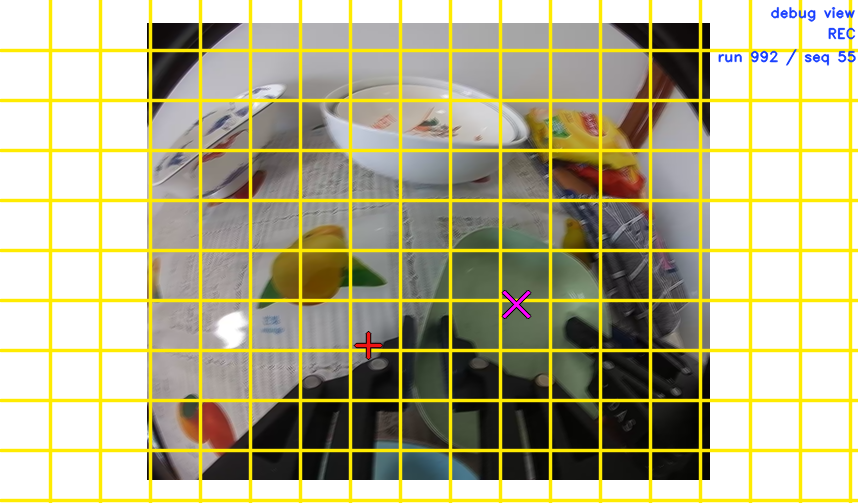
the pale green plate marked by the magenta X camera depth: 5.8 inches
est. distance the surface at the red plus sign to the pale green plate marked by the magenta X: 4.2 inches
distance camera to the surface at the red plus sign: 4.7 inches
